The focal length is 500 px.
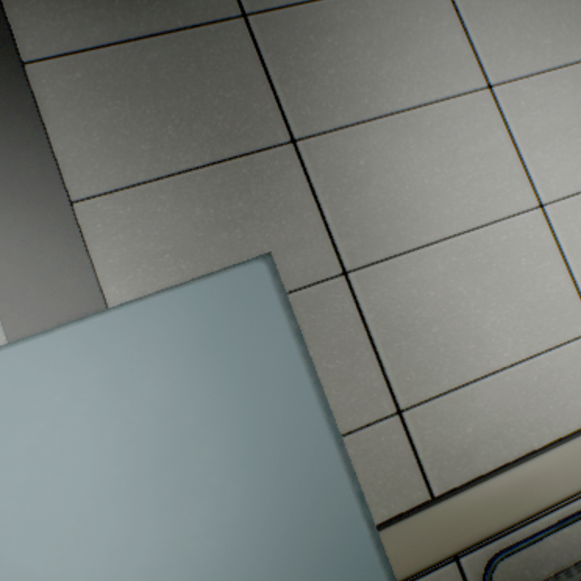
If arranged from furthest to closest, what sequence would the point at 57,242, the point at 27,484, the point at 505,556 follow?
the point at 505,556 → the point at 57,242 → the point at 27,484

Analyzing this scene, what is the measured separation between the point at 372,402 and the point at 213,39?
4.40 feet

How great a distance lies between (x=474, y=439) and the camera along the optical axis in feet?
5.61

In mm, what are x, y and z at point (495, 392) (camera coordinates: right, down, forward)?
(683, 351, 1766)

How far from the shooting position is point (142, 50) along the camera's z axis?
167 centimetres

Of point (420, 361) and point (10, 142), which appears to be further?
point (420, 361)

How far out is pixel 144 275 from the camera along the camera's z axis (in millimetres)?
1525

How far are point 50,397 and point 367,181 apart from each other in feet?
4.06

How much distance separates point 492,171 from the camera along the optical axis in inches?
76.4

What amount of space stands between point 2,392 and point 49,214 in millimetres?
551

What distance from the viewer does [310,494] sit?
1319mm

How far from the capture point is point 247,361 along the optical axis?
4.42 ft

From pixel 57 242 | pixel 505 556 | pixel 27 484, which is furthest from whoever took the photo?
pixel 505 556

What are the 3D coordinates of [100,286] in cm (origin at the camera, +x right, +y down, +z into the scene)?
(-58, -1, 146)

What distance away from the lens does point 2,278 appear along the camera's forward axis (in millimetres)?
1382

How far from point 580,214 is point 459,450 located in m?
1.00

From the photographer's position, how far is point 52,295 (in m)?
1.41

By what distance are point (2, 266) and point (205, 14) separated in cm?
110

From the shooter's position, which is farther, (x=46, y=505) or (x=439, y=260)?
(x=439, y=260)

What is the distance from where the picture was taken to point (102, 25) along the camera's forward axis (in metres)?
1.65

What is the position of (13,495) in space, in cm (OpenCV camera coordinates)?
(-71, 52, 118)

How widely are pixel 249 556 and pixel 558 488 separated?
42.1 inches
